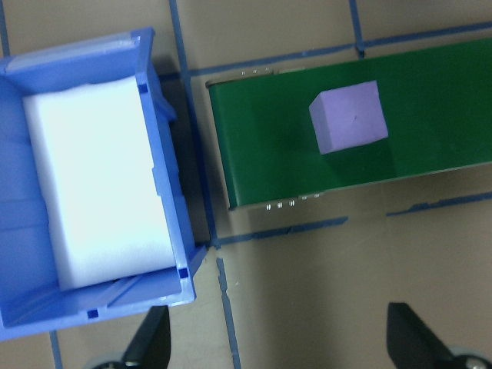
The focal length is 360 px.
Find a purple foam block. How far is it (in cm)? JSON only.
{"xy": [347, 118], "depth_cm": 36.3}
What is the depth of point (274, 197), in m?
0.41
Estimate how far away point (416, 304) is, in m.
0.48
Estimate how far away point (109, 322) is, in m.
0.49
